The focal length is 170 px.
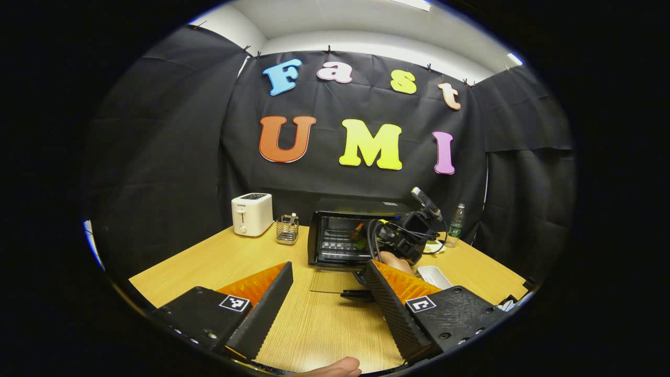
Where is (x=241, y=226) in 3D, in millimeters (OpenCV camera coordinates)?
(-364, 151, 585)

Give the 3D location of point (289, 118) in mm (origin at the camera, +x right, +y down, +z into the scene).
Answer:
(-255, -502, 875)

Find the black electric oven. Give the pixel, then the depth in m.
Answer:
[335,209], 0.454 m

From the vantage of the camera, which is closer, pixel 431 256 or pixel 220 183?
pixel 431 256

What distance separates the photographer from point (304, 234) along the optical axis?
706 mm

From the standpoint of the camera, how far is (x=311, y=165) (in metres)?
0.86

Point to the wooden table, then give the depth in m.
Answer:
(209, 262), 0.363 m

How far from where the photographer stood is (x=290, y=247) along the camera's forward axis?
0.57 metres

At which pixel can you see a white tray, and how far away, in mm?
[434,275], 365 mm

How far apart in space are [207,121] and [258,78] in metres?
0.50

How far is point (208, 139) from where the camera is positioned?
0.68 metres

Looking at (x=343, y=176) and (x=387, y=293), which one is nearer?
(x=387, y=293)

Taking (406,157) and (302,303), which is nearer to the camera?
(302,303)

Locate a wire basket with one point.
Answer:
(287,230)

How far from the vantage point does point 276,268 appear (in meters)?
0.13

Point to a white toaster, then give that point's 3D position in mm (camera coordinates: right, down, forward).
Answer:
(253, 214), at (-305, 93, 584)

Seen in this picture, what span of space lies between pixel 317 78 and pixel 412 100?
637 mm

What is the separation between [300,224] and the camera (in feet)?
2.93

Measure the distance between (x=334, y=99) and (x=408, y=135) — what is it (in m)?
0.50

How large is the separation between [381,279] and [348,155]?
2.690ft

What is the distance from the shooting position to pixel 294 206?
2.880 ft

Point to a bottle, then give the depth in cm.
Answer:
(455, 225), 57.1 cm

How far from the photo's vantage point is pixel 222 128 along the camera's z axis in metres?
0.77
